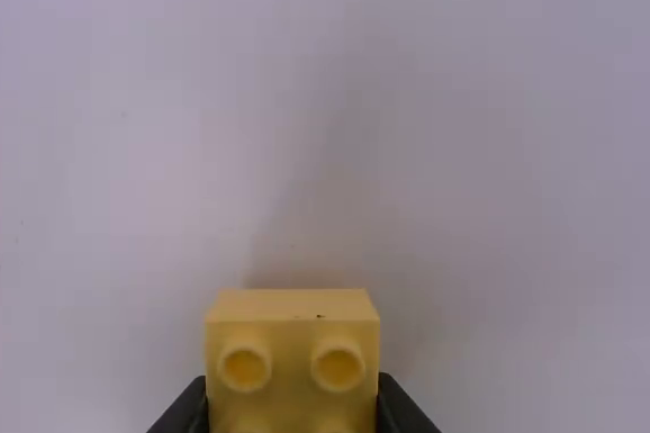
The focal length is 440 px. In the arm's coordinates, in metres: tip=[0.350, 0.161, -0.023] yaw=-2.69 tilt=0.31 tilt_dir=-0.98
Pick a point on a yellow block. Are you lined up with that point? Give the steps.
Yellow block: at (292, 415)
Where the gripper would land: (294, 400)
Error right in the picture ≈ 0.000 m
Error up in the picture ≈ 0.004 m
Picture right, in the arm's axes = (cos(yaw), sin(yaw)) = (cos(-2.69), sin(-2.69)) = (-0.900, -0.436)
Picture up, in the arm's axes = (-sin(yaw), cos(yaw)) = (0.436, -0.900)
Move = error right × picture right + error up × picture up = 0.000 × (-0.900, -0.436) + 0.004 × (0.436, -0.900) = (0.002, -0.004) m
Goal = tip + move = (0.350, 0.161) + (0.002, -0.004) = (0.352, 0.157) m
Distance to move = √(0.002² + (-0.004)²) = 0.004 m
Lined up (within 0.02 m)? 0.004 < 0.02, so yes
